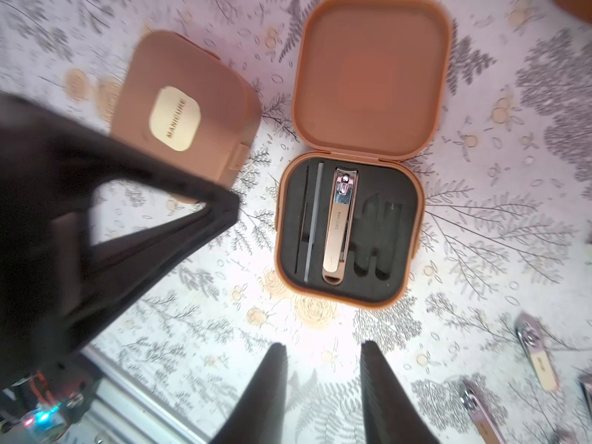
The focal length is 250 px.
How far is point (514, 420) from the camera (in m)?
0.203
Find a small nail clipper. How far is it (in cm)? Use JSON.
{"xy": [527, 327], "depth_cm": 18.9}
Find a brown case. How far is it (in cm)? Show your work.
Location: (201, 141)
Edges: (126, 78), (255, 135)
Size in pixels = sqrt((255 - 126)^2 + (135 - 78)^2) = 141 px
Real size: about 10.8 cm
Distance = focal length * real size / size in pixels = 250 * 10.8 / 141 = 19.1 cm
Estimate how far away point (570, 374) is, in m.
0.192
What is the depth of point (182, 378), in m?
0.258
